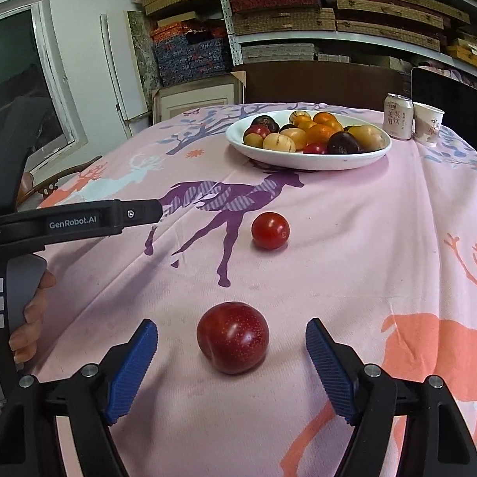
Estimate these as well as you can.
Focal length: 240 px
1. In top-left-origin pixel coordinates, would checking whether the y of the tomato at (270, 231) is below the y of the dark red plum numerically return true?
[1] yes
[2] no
1
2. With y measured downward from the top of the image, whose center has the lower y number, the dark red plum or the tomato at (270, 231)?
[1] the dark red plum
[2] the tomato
2
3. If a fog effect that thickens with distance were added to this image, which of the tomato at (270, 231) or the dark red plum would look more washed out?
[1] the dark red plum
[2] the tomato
2
